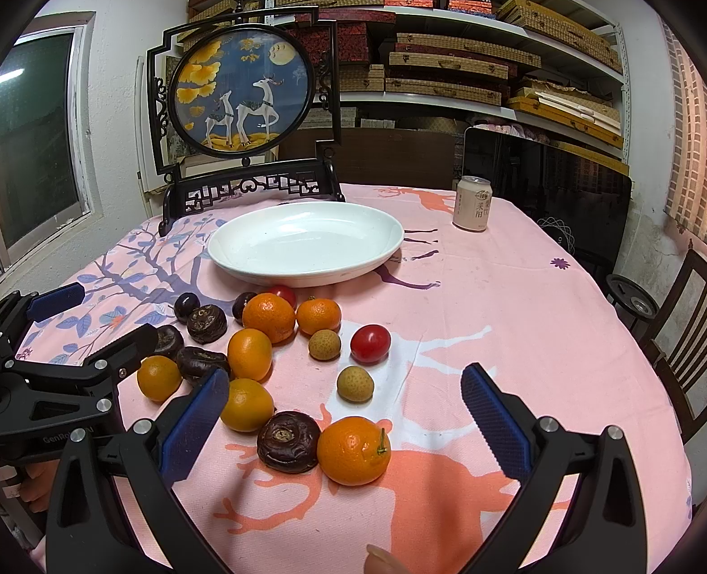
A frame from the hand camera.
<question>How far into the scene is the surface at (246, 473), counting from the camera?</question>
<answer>Looks like 5.2 inches.</answer>
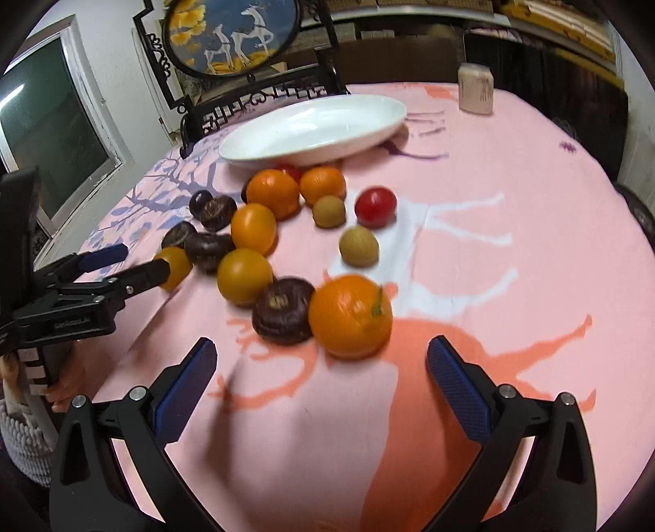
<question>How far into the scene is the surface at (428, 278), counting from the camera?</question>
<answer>Looks like 5.7 inches.</answer>
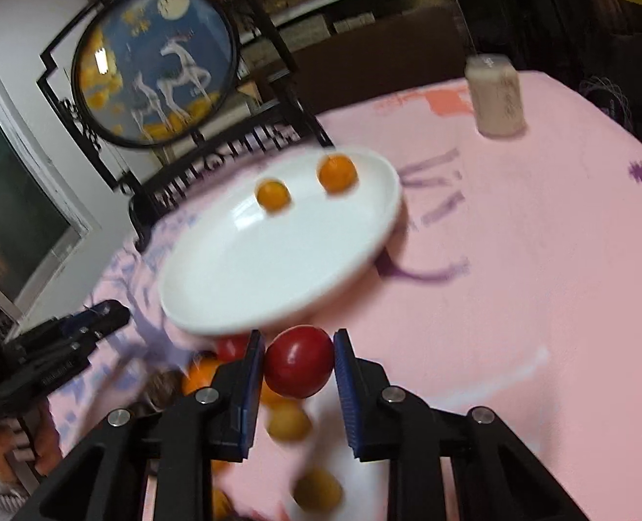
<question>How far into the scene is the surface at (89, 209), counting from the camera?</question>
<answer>Looks like 41.7 inches.</answer>
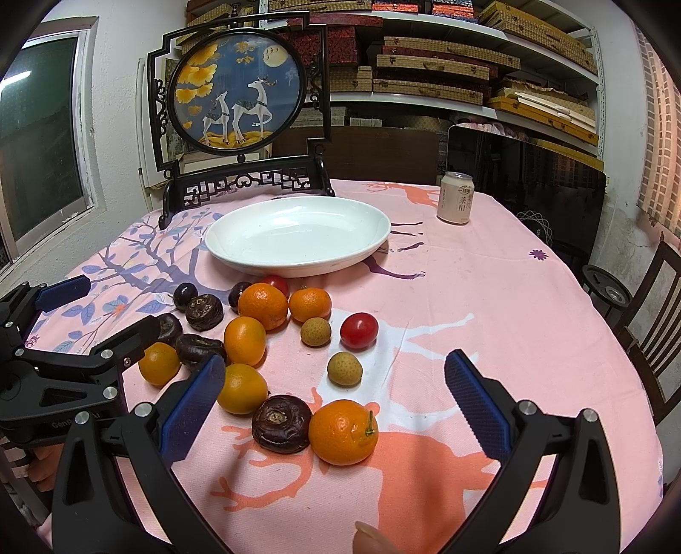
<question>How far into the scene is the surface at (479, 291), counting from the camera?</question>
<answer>Looks like 10.6 inches.</answer>
